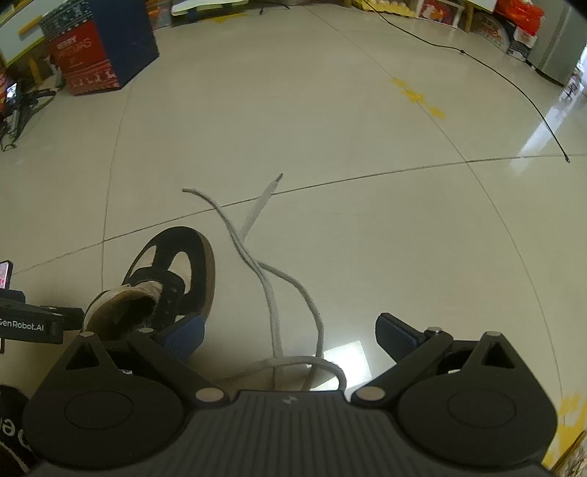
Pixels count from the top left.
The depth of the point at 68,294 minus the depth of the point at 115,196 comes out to -6.7 cm.
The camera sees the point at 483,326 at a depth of 27.9 cm.
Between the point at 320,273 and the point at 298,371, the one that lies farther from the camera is the point at 320,273.
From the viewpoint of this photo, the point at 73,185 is 36.3 cm away.
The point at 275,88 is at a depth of 46.1 cm.
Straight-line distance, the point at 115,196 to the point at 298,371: 35.2 cm.
